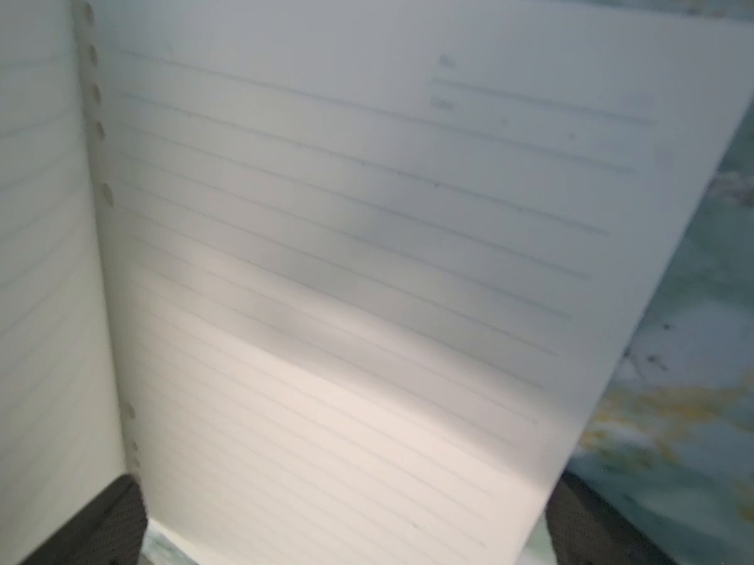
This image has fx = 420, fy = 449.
<question>What's the left-right, up-down, front-back correction to get the jaws on the notebook?</question>
<answer>0.02 metres left, 0.04 metres up, 0.04 metres forward</answer>
